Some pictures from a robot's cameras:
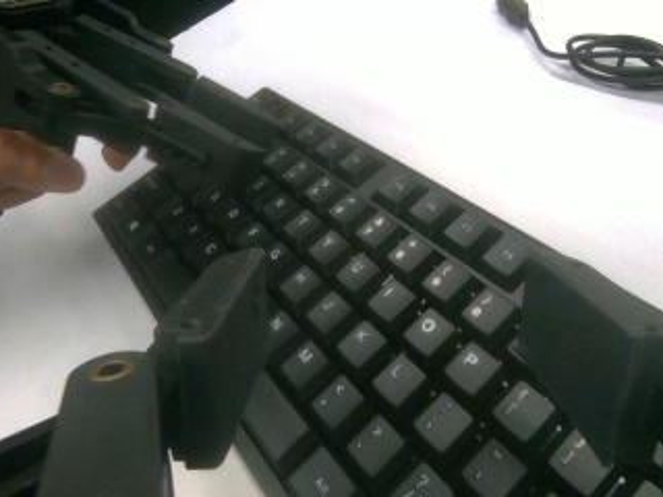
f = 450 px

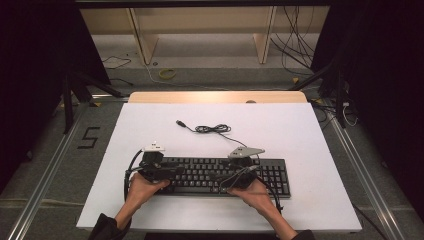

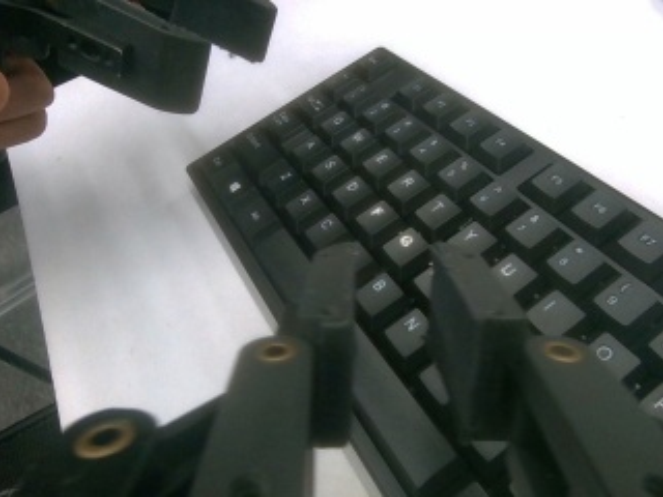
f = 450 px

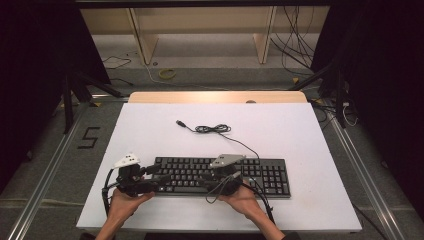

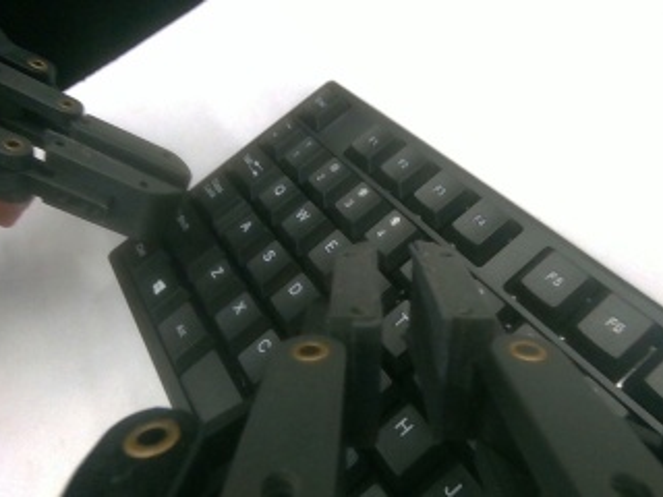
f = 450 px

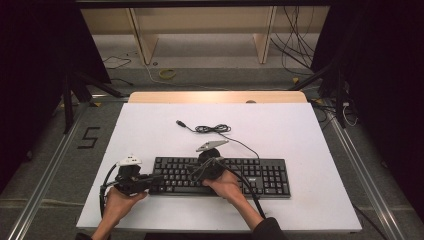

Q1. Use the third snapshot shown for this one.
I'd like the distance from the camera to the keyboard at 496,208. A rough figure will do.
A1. 164 millimeters

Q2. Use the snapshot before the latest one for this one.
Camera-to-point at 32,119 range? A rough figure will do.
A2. 163 millimeters

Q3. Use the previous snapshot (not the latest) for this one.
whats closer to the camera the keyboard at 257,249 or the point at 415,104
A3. the keyboard at 257,249

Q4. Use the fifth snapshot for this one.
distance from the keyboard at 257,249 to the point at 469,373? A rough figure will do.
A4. 109 millimeters

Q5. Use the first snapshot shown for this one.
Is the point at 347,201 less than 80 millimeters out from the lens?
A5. no

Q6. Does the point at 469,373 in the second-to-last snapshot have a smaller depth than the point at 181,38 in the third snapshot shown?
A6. yes

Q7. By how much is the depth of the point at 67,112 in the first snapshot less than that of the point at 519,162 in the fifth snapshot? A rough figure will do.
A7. 25 millimeters

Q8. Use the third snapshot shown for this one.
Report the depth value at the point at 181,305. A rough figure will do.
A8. 203 millimeters

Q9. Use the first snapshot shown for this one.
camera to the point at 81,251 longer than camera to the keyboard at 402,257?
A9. yes

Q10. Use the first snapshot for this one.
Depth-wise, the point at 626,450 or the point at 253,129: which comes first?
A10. the point at 626,450

